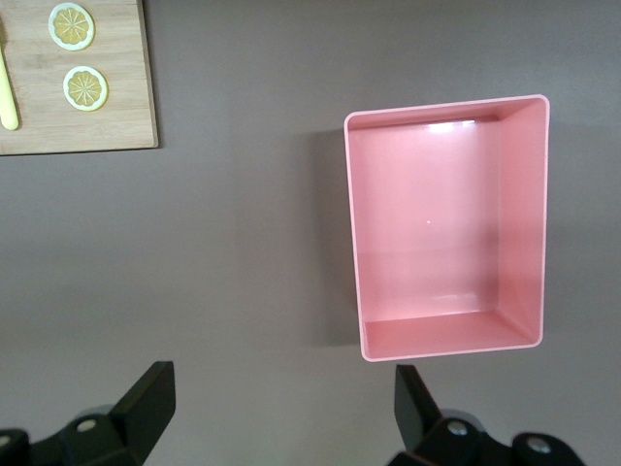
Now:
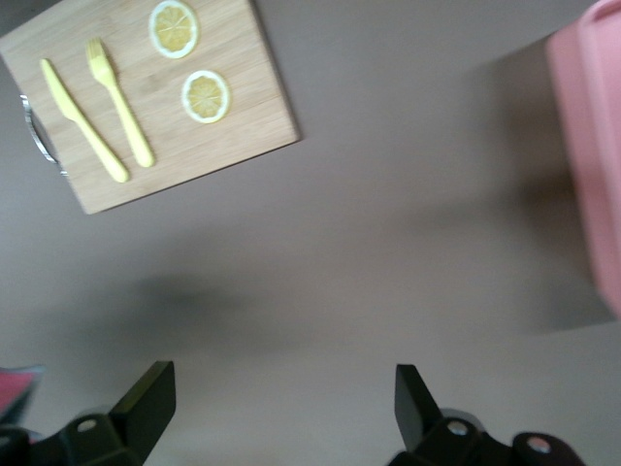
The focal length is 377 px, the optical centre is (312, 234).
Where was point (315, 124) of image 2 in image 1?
[174, 139]
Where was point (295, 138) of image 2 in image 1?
[154, 144]
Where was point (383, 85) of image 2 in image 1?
[232, 126]
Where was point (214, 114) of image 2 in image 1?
[89, 104]
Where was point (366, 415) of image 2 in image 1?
hidden
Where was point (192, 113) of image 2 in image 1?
[69, 97]
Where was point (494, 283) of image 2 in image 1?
[287, 299]
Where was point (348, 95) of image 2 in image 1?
[205, 125]
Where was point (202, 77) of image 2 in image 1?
[86, 72]
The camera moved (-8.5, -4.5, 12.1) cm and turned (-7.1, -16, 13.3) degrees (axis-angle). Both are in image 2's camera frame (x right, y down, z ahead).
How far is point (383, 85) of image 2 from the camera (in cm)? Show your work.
Match in image 1: (232, 126)
Lens distortion: small
Corrected for the turn = (232, 126) rotated by (7.1, 16, -13.3) degrees = (308, 87)
Parallax in x = 308 − 383 = -75 px
Pixels from centre = 308 − 312 = -4 px
Depth = (focal length × move right − pixels from centre × move ahead) ÷ parallax = (377 × (-8.5) − (-4) × 12.1) ÷ (-75) = (-3204.5 − (-48.4)) ÷ (-75) = -3156.1 ÷ (-75) = 42.1 cm
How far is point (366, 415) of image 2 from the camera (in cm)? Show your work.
Match in image 1: hidden, so can't triangulate
Depth by eye ≈ 57.6 cm
